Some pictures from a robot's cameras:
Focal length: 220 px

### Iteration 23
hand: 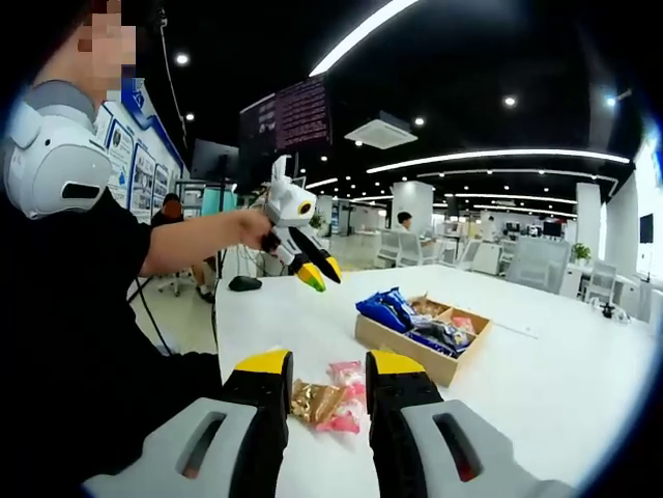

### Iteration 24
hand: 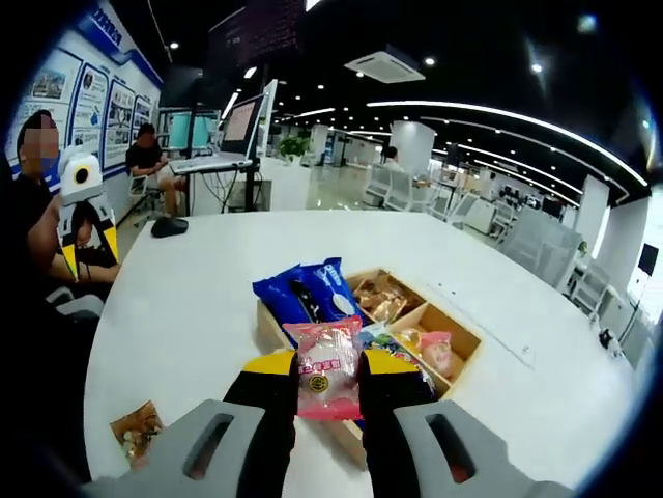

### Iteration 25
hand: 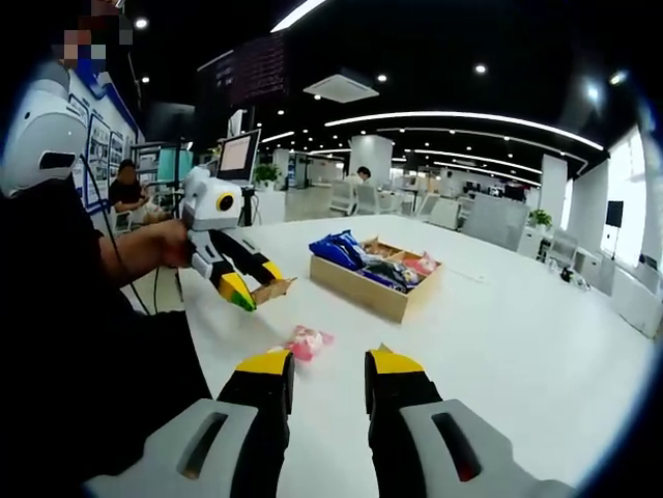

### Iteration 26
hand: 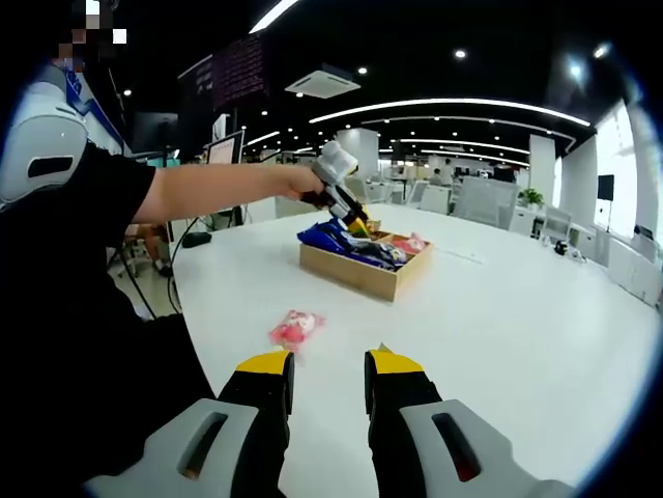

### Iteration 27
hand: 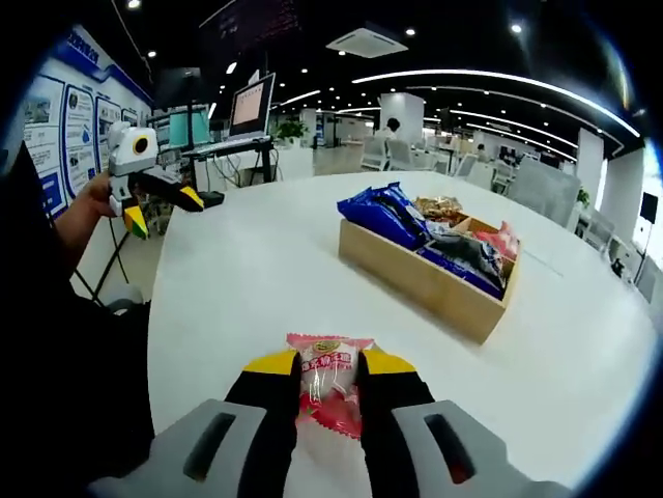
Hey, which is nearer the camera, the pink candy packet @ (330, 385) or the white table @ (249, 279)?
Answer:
the pink candy packet
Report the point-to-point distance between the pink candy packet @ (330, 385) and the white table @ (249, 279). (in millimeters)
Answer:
171 mm
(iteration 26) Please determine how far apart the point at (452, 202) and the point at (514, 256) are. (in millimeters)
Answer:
5037 mm
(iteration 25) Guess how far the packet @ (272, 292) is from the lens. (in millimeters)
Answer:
237 mm
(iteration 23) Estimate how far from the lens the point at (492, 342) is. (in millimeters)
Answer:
323 mm
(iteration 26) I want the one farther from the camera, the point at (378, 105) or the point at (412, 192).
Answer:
the point at (378, 105)
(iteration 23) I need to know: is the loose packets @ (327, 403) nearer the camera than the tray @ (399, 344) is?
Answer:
yes
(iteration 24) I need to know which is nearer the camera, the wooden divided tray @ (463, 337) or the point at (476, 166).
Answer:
the wooden divided tray @ (463, 337)
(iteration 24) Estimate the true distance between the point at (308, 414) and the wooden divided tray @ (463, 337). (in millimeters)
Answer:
237 mm
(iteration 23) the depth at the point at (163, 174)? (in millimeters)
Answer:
2878 mm
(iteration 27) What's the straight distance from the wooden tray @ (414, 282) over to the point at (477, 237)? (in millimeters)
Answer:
129 mm
